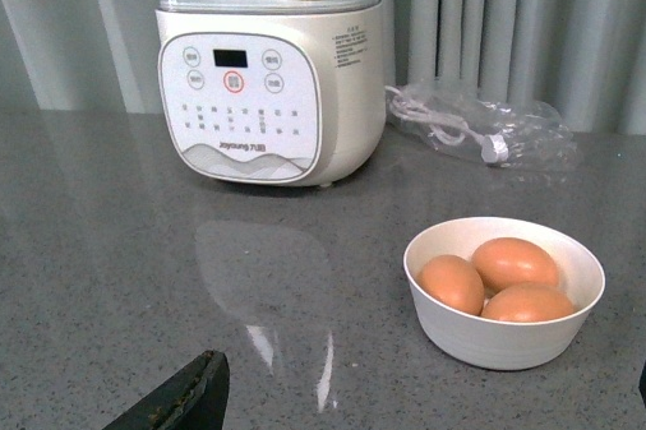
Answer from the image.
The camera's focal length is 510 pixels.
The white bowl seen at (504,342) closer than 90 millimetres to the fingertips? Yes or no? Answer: no
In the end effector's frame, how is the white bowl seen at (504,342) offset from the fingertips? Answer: 55 millimetres right, 105 millimetres down, 132 millimetres forward
